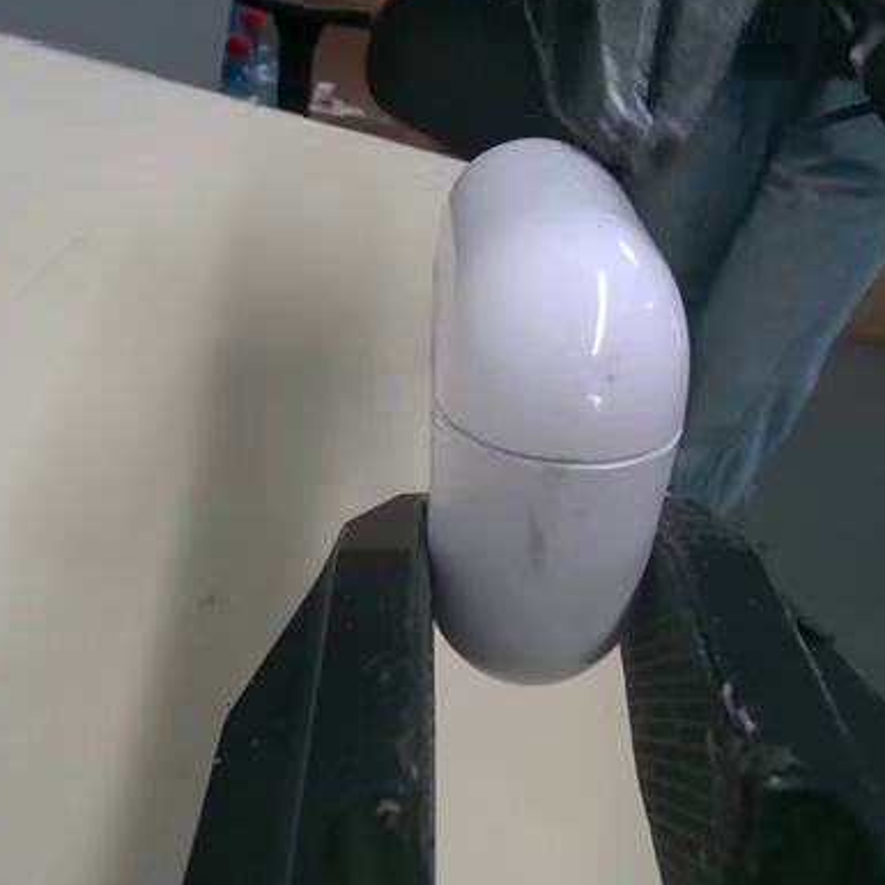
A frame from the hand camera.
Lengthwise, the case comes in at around 2 inches.
